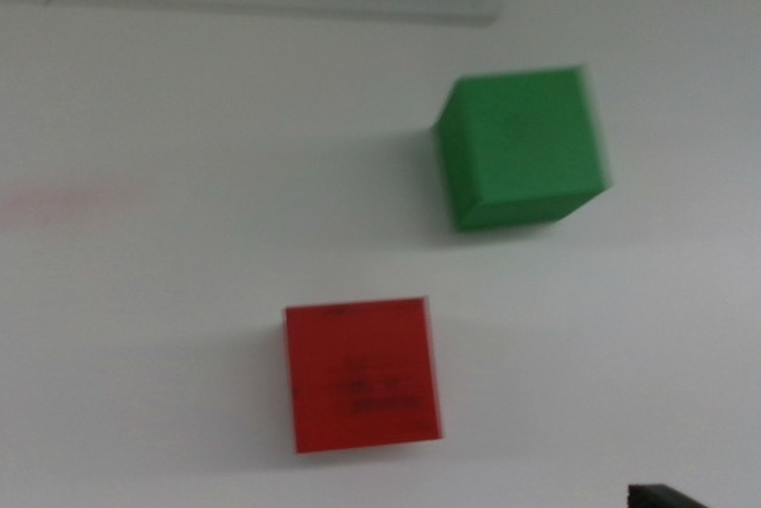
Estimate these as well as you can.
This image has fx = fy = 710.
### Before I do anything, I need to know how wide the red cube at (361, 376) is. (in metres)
Close to 0.048 metres.

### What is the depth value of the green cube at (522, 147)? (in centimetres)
26.2 centimetres.

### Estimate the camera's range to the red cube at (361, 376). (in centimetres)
The red cube at (361, 376) sits about 23.7 centimetres away.

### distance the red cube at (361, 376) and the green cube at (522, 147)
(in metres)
Approximately 0.103 metres.

